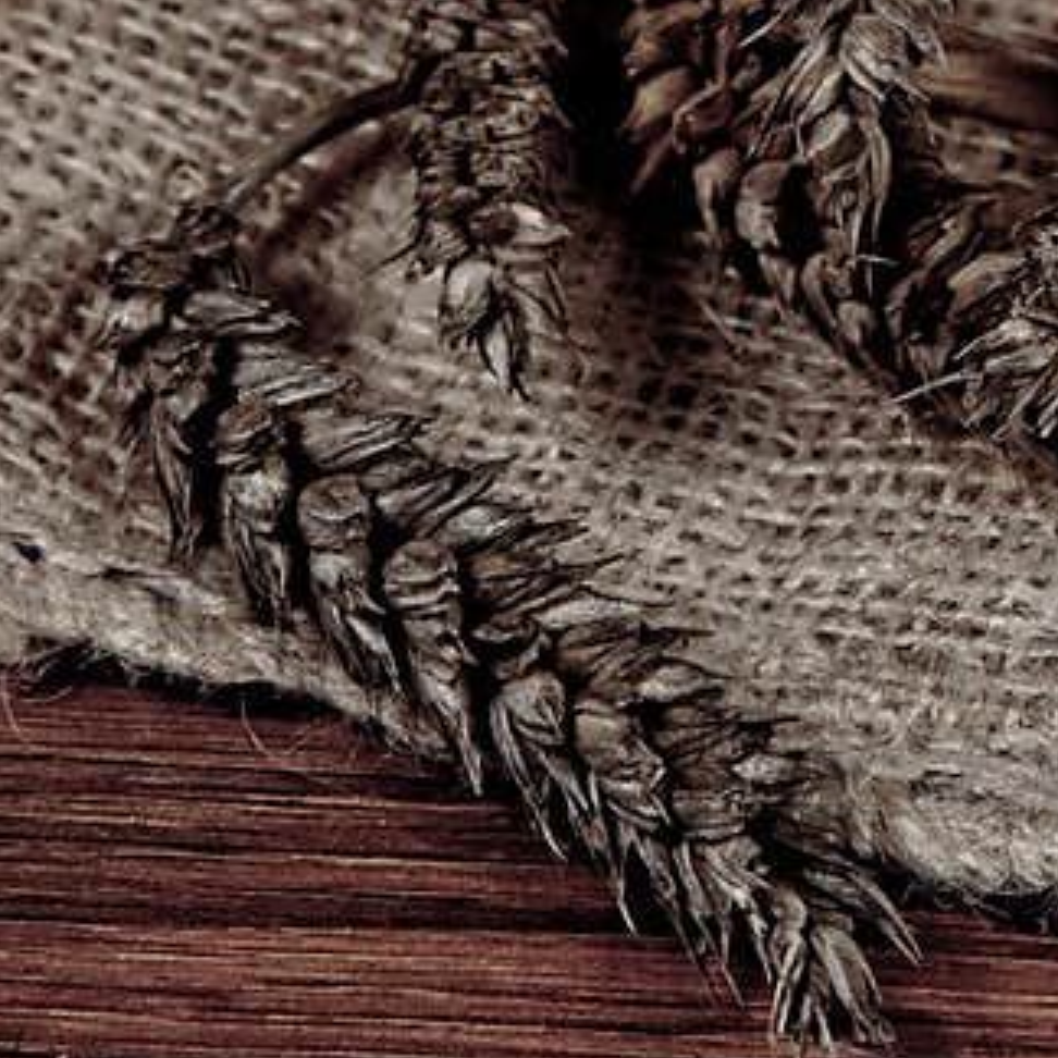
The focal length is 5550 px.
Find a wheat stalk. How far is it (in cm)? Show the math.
Location: (497, 641)
Edges: (109, 279), (880, 997)
Size in pixels = √((880 − 109)² + (997 − 279)²) = 1054 px
True size ≈ 7.7 cm
Depth = focal length × true size / size in pixels = 5550 × 7.7 / 1054 = 40.5 cm
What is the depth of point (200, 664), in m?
0.42
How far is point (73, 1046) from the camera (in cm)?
40.0
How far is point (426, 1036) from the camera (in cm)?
40.1
